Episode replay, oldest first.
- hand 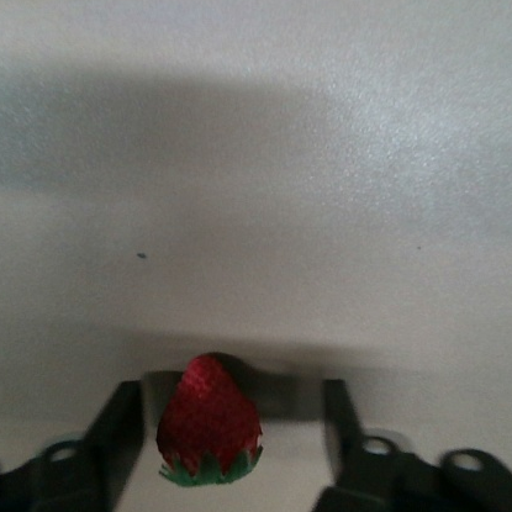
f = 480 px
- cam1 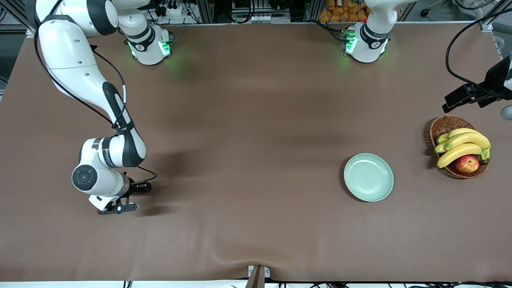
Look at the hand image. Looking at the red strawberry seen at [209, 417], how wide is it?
3.1cm
